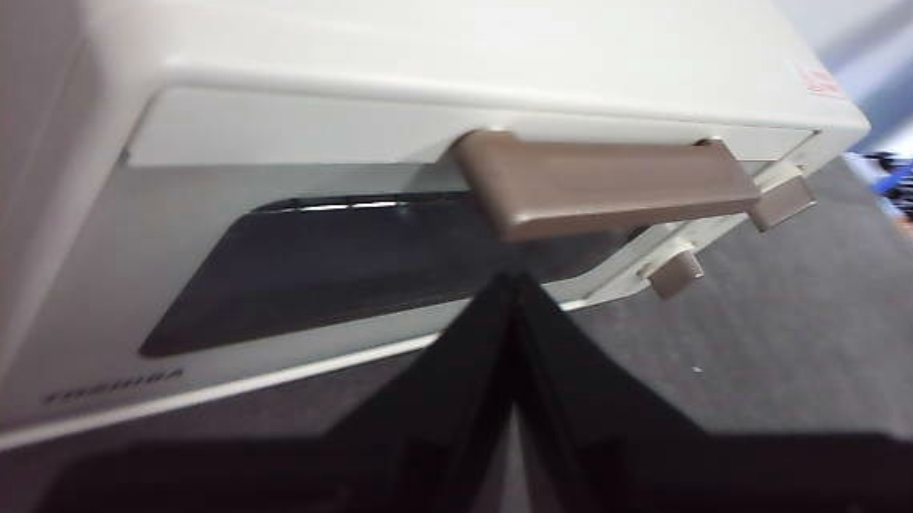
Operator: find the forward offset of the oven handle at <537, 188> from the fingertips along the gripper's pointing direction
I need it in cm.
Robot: 5.8 cm.
